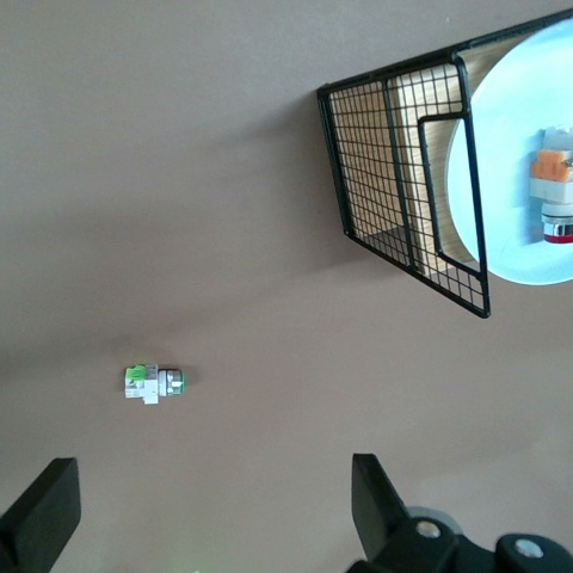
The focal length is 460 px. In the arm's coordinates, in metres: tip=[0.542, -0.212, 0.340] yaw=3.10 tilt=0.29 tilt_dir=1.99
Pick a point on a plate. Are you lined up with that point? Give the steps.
Plate: pixel (562, 78)
Where the gripper would land: (192, 240)
Offset right in the image ≈ 0.264 m
Offset up in the image ≈ 0.142 m
Image right, in the arm's axes = (cos(yaw), sin(yaw)) = (cos(3.10), sin(3.10)) = (-0.999, 0.042)
Image up, in the arm's axes = (-sin(yaw), cos(yaw)) = (-0.042, -0.999)
Move = offset right × image right + offset up × image up = 0.264 × (-0.999, 0.042) + 0.142 × (-0.042, -0.999) = (-0.270, -0.131) m
Target = tip + move = (0.542, -0.212) + (-0.270, -0.131) = (0.272, -0.343) m
Length of the move = √((-0.270)² + (-0.131)²) = 0.300 m
Lined up (within 0.02 m)? 0.300 ≥ 0.02, so no
